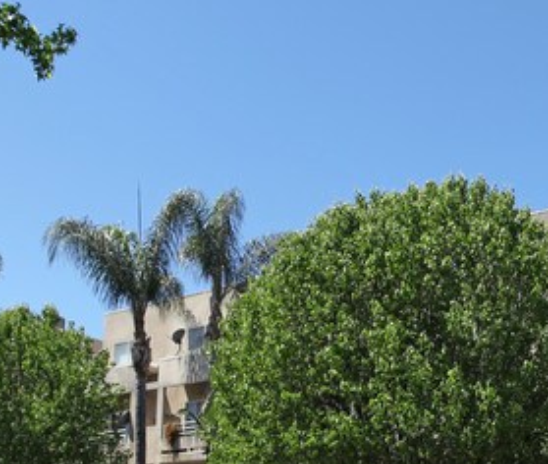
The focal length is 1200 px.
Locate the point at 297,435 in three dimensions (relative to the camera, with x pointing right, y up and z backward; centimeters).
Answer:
(46, -405, -2363)

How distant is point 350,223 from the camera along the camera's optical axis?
26.4 metres

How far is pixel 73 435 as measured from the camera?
36020 mm

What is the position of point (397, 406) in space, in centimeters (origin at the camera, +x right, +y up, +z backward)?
(234, -329, -2238)

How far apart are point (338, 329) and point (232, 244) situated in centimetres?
1107

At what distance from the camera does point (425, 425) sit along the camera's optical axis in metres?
22.1

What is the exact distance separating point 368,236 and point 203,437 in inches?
325

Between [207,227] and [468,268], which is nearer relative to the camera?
[468,268]

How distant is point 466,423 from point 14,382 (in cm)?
1783

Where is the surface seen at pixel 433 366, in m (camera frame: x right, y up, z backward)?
(3.08, -2.60, -22.93)

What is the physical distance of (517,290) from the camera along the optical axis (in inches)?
949

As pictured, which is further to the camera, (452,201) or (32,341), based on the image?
(32,341)

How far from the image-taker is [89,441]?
36.6 meters

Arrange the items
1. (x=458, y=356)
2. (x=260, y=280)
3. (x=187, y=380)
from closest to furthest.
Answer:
(x=458, y=356)
(x=260, y=280)
(x=187, y=380)

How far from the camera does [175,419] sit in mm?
43021

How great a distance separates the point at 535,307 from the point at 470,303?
1374 millimetres

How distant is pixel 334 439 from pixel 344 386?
3.77 feet

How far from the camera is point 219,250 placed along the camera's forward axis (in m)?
34.8

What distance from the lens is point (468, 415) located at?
73.3 ft

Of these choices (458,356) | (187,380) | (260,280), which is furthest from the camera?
(187,380)

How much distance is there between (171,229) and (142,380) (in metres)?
4.57

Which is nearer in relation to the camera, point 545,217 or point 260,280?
point 260,280

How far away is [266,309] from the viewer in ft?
85.5
